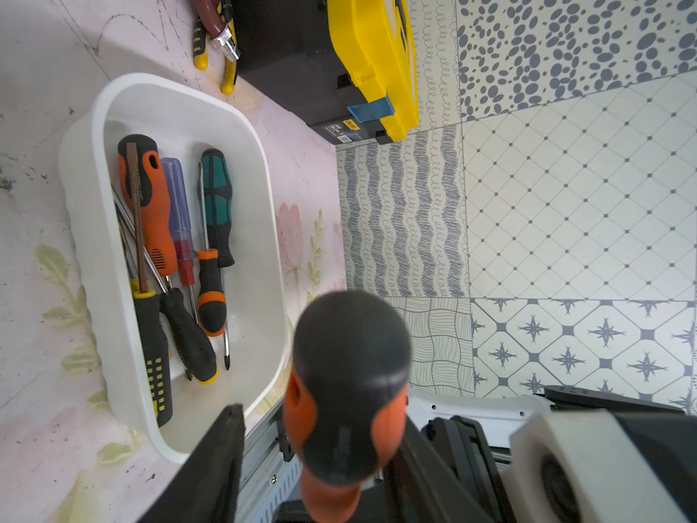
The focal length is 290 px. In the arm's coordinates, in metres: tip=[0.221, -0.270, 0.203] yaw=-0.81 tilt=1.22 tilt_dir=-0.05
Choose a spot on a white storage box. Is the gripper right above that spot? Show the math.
White storage box: pixel (93, 272)
Where the gripper would land: (32, 379)
Error right in the picture ~ 0.006 m
Error up in the picture ~ 0.060 m
Picture right, in the arm's axes = (cos(yaw), sin(yaw)) = (cos(-0.81), sin(-0.81)) = (0.689, -0.724)
Picture up, in the arm's axes = (-sin(yaw), cos(yaw)) = (0.724, 0.689)
Move = error right * picture right + error up * picture up = 0.006 * (0.689, -0.724) + 0.060 * (0.724, 0.689) = (0.048, 0.037) m
Goal = tip + move = (0.221, -0.270) + (0.048, 0.037) = (0.269, -0.233) m
Distance to move = sqrt(0.048**2 + 0.037**2) = 0.061 m
Lined up (within 0.02 m)? 0.061 >= 0.02, so no
